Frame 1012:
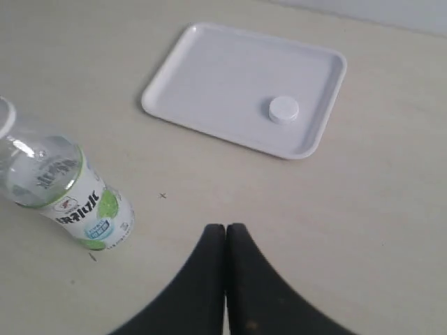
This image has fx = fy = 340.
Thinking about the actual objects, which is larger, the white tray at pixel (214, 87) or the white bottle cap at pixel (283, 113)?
The white tray
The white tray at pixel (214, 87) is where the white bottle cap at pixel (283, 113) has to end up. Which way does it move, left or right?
Left
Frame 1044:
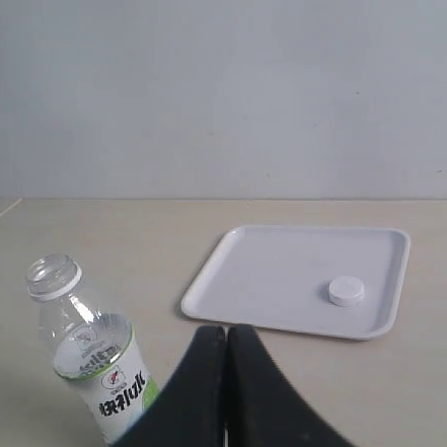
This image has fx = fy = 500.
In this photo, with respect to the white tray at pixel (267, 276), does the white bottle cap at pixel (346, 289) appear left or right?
Right
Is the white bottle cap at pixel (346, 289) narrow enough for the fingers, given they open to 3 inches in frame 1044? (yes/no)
Yes
